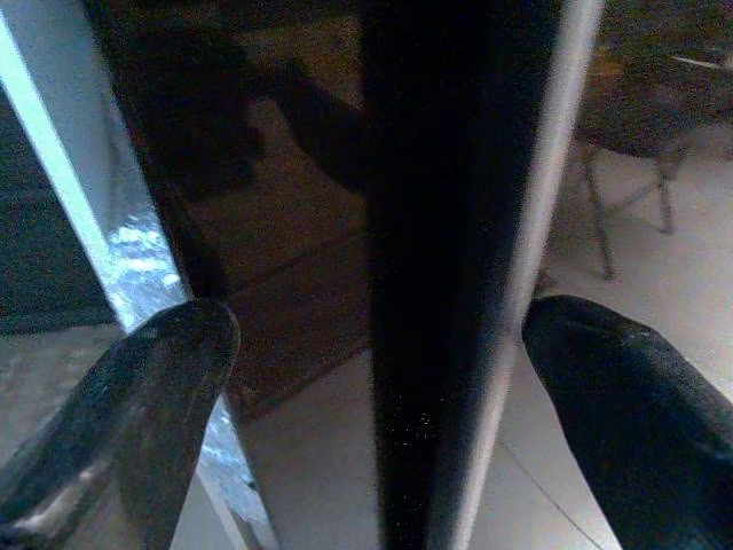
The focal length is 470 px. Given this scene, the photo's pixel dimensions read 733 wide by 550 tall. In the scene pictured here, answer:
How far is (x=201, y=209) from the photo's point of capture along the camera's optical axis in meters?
0.096

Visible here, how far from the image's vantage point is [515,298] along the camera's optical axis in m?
0.104

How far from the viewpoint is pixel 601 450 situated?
0.073 metres

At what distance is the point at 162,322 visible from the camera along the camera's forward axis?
80 millimetres

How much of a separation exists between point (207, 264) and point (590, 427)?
0.259 feet

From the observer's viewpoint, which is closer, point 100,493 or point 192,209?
point 100,493

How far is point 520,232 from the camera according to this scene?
9.5 cm

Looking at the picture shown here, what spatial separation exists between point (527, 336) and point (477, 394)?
0.030 m

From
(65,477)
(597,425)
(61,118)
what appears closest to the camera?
(65,477)

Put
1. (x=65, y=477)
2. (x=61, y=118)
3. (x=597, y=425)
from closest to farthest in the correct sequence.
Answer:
1. (x=65, y=477)
2. (x=597, y=425)
3. (x=61, y=118)

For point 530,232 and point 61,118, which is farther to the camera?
point 61,118

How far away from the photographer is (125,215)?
37.0 centimetres

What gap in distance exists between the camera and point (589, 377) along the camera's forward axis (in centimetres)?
7.7

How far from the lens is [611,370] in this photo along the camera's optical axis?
7.4cm

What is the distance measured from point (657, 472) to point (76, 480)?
73mm

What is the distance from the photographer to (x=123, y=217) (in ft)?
1.214

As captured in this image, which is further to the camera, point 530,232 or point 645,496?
point 530,232

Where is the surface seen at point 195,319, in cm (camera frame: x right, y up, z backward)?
(-3.1, -0.9, -8.4)

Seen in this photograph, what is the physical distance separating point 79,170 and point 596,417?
1.231 ft

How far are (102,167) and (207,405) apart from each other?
33.8 cm

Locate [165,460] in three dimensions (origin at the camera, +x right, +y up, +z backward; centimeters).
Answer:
(-2.9, -2.7, -6.6)

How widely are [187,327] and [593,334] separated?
70 mm

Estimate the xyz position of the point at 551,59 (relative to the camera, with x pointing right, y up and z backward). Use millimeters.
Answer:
(30, 34, -75)
